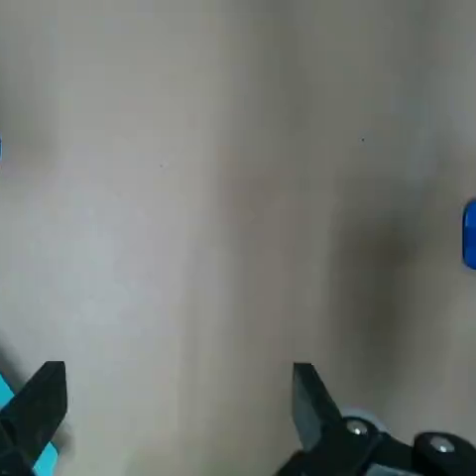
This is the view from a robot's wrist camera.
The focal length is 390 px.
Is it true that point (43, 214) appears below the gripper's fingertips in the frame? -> no
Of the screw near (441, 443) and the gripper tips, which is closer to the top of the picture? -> the gripper tips
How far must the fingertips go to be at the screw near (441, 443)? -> approximately 9.3cm
